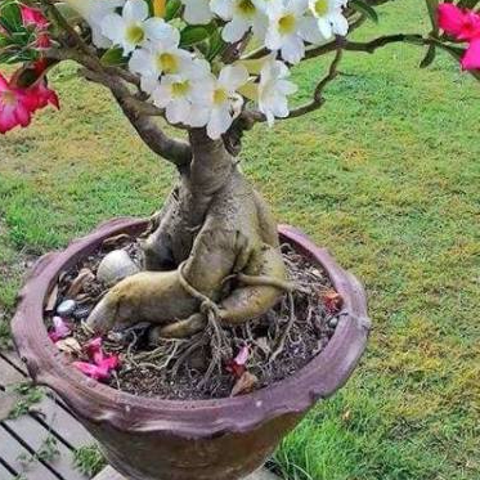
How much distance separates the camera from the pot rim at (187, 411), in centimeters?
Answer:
133.5 centimeters.
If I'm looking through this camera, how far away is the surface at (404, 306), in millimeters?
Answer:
2077 millimeters.
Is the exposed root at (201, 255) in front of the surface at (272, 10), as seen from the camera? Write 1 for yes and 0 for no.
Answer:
0
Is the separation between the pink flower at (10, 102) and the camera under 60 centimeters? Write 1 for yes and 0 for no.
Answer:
0
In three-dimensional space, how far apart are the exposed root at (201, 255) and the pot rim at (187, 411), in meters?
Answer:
0.168 meters.
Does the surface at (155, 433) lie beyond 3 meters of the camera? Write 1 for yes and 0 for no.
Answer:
0
